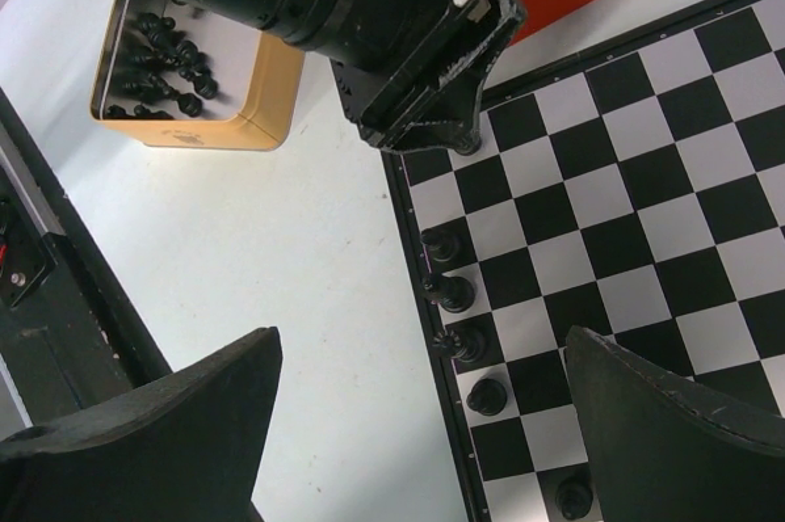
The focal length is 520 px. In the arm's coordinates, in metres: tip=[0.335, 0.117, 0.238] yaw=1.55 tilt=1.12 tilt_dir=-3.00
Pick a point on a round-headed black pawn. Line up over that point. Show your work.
Round-headed black pawn: at (572, 499)
Going straight down, the gripper lands at: (519, 366)
Offset right in the picture ≈ 0.030 m
Offset up in the picture ≈ -0.080 m
Picture right, in the arm's axes = (cos(yaw), sin(yaw)) = (cos(1.55), sin(1.55)) = (0.021, 1.000)
Picture up, in the arm's axes = (-sin(yaw), cos(yaw)) = (-1.000, 0.021)
Move = offset right * picture right + offset up * picture up = 0.030 * (0.021, 1.000) + (-0.080) * (-1.000, 0.021) = (0.081, 0.028) m
Goal = tip + move = (0.335, 0.117) + (0.081, 0.028) = (0.416, 0.145) m
Distance to move = sqrt(0.081^2 + 0.028^2) = 0.086 m
Lined up to begin with (within 0.02 m)? 0.086 >= 0.02, so no
